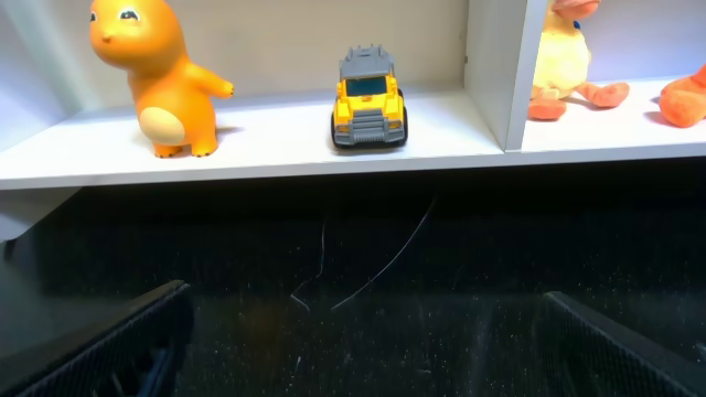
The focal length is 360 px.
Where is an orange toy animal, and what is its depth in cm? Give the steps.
Position in the image: (682, 99)
Edge pixels: (682, 78), (682, 127)
Size in the image = 127 - 78 = 49 px
True size ≈ 3.9 cm
Distance from the camera = focal length · true size / size in the image = 360 · 3.9 / 49 = 28.7 cm
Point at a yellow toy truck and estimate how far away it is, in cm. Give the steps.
Position in the image: (368, 117)
Edge pixels: (336, 98), (401, 95)
Size in the image = √((401 - 336)² + (98 - 95)²) = 65 px
True size ≈ 5.3 cm
Distance from the camera = focal length · true size / size in the image = 360 · 5.3 / 65 = 29.4 cm
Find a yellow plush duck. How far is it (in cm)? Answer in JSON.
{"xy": [565, 54], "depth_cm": 31.6}
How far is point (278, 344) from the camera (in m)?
0.262
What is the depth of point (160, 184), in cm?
48.5
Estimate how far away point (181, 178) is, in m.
0.323
